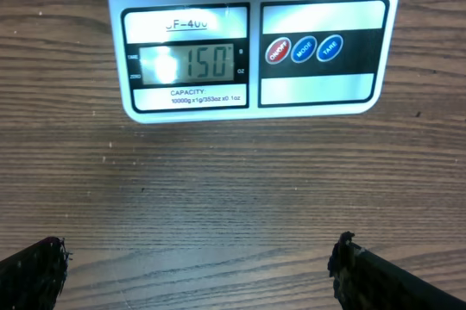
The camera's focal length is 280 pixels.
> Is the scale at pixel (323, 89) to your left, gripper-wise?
No
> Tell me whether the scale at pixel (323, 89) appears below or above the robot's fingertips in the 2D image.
Above
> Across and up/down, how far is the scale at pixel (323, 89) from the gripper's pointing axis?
Right 71 millimeters / up 35 millimeters
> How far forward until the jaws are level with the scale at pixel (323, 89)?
Around 93 millimeters
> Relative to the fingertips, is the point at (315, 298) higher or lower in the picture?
Lower
